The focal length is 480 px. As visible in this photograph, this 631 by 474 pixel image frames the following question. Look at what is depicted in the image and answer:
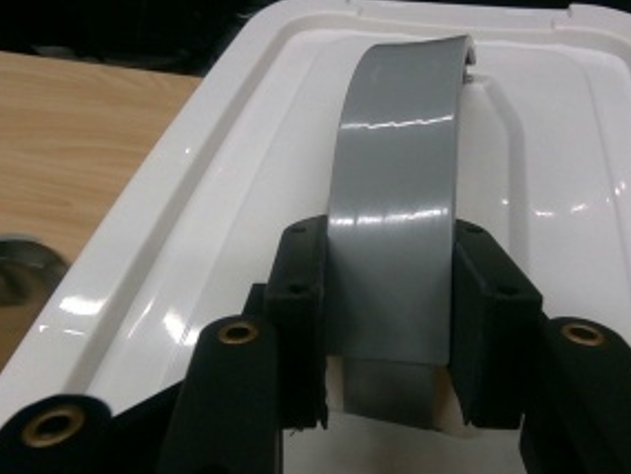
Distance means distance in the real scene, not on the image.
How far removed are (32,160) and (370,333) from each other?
0.415 m

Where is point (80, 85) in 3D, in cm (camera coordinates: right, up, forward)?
(-23.5, 15.3, 48.9)

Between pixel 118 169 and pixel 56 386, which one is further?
pixel 118 169

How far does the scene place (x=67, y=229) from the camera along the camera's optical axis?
0.359 metres

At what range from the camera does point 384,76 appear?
12.5 centimetres

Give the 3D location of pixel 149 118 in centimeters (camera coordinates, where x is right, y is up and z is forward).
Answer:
(-15.2, 10.9, 44.6)

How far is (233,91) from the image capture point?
177mm

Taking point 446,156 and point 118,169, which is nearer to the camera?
point 446,156

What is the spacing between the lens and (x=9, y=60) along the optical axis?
20.79 inches

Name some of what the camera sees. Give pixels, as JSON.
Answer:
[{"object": "grey handle", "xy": [397, 204]}]

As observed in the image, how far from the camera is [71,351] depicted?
9.7 centimetres

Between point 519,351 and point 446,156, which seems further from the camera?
point 446,156

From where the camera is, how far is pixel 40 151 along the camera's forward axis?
42.0 cm

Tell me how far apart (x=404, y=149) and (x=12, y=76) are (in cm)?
54.4

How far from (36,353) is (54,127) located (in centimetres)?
41.0

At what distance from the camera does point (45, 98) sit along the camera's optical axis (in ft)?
1.562

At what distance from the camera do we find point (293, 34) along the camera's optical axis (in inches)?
8.26
